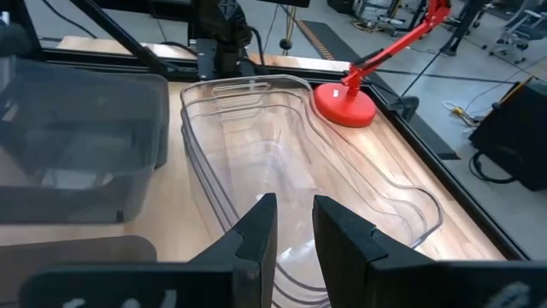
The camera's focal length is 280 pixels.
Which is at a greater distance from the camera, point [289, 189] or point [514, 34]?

point [514, 34]

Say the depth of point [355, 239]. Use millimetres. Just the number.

69

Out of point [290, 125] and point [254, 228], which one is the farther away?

point [290, 125]

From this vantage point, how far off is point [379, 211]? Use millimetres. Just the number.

423

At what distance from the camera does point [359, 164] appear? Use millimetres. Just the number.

497

